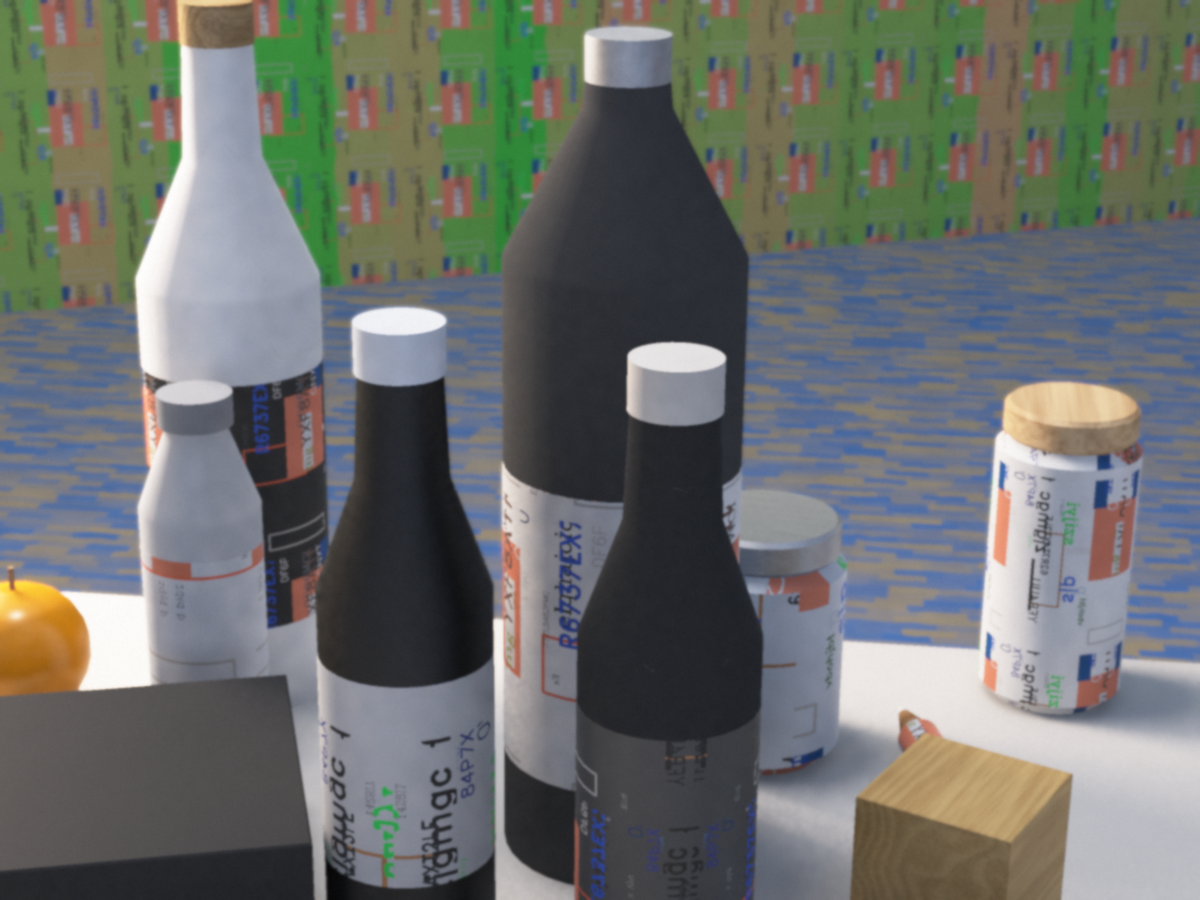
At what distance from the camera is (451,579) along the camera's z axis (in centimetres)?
71.6

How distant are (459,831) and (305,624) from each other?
0.750ft

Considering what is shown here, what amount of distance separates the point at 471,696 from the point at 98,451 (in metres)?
2.494

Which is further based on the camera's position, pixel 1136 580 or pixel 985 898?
pixel 1136 580

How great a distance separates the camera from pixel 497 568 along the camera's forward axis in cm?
274.6

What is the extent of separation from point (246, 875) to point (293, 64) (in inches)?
125.91

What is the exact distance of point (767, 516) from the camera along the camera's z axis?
0.894 meters

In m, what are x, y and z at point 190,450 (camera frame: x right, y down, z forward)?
(-0.161, 0.000, 0.864)

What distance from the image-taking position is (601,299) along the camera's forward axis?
29.20 inches

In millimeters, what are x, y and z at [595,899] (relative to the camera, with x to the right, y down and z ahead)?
(-1, 147, 716)

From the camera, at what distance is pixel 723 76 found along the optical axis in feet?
13.373

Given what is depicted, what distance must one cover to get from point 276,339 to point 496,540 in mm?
1940

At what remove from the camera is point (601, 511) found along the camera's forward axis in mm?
768

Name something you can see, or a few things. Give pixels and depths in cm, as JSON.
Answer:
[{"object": "bottle", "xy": [405, 642], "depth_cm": 71.2}]

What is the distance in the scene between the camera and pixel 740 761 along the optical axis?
69.8 centimetres

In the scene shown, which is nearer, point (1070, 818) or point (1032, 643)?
point (1070, 818)

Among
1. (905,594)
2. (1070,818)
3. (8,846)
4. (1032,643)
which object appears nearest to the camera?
(8,846)

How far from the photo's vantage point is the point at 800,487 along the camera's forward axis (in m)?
3.026
